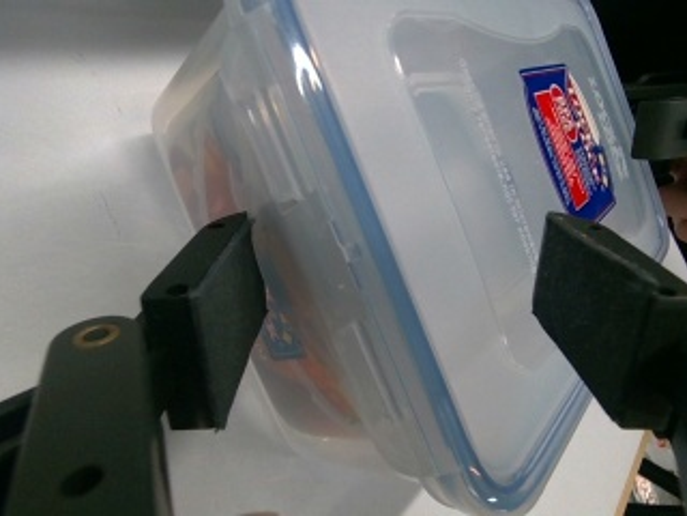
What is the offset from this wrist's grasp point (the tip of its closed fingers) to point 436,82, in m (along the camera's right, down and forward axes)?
(0.012, -0.038, 0.006)

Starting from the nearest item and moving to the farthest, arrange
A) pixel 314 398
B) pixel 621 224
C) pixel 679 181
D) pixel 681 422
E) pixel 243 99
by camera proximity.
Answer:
pixel 681 422 → pixel 243 99 → pixel 314 398 → pixel 621 224 → pixel 679 181

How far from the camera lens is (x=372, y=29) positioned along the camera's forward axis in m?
0.10

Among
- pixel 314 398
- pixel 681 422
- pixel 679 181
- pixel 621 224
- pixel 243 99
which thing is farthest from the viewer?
pixel 679 181

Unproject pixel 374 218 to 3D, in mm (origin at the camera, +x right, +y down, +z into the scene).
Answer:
(6, -7, 85)

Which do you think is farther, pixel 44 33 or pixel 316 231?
pixel 44 33

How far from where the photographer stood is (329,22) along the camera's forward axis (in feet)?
0.31

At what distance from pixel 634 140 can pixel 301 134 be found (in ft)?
0.53

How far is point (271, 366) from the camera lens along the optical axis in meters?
0.12

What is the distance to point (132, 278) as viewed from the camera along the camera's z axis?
4.84 inches

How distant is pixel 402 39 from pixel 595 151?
96mm

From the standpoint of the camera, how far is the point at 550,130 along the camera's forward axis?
0.14 m

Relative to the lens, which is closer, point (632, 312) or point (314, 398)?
point (632, 312)

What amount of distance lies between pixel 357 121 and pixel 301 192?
1.8 centimetres

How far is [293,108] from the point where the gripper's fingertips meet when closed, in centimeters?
3.7

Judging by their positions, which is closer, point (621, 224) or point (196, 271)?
point (196, 271)

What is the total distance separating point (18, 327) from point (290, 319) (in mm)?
60

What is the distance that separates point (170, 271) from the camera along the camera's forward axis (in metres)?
0.08

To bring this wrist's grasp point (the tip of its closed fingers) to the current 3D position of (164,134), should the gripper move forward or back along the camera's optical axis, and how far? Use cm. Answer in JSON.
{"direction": "forward", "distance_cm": 2.4}

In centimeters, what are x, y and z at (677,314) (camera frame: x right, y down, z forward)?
(4.9, 0.8, 6.5)

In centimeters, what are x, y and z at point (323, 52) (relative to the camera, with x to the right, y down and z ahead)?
(-0.4, -4.0, 9.0)

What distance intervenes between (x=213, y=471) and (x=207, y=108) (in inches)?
3.45

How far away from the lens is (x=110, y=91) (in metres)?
0.14

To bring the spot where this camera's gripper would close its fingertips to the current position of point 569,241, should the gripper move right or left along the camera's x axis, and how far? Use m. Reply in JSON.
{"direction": "right", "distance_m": 0.032}

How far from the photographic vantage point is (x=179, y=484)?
0.11 meters

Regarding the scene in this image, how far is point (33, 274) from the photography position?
0.11m

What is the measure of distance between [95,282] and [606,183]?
0.17m
